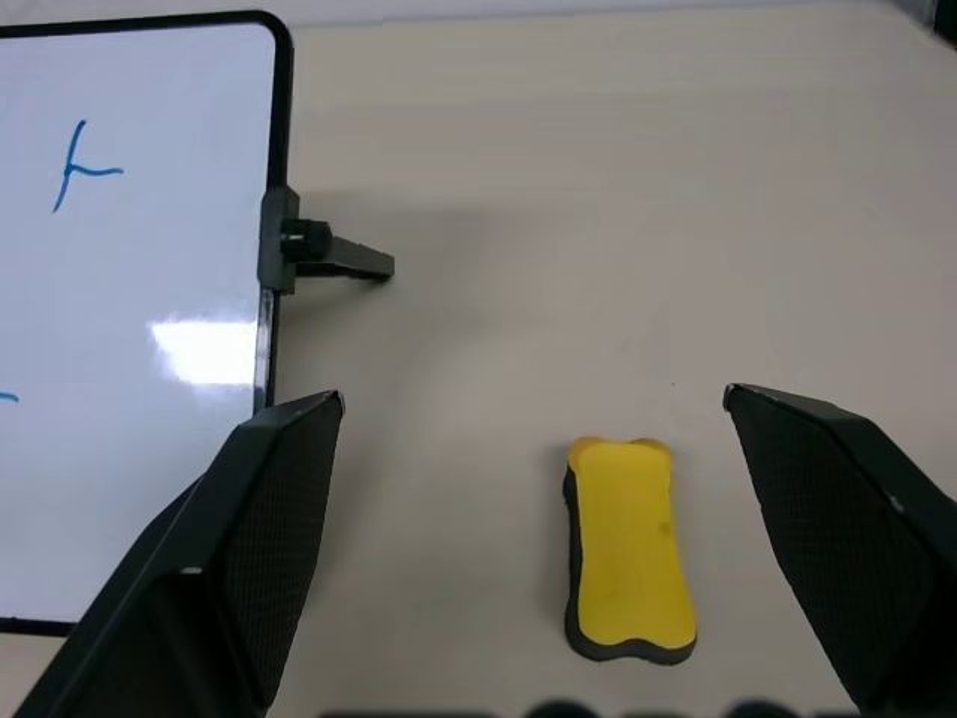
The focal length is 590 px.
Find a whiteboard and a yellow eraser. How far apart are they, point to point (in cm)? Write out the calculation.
Whiteboard: pixel (138, 130), depth ≈ 19.8 cm
Yellow eraser: pixel (630, 602), depth ≈ 18.3 cm
Gap across the image ≈ 22.4 cm
Depth gap = 19.8 - 18.3 = 1.5 cm
Total distance = sqrt(gap across the image^2 + depth gap^2) = sqrt(22.4^2 + 1.5^2) = 22.5 cm
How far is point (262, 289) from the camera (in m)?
0.191
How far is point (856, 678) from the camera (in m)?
0.070
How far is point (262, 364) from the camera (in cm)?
18.9
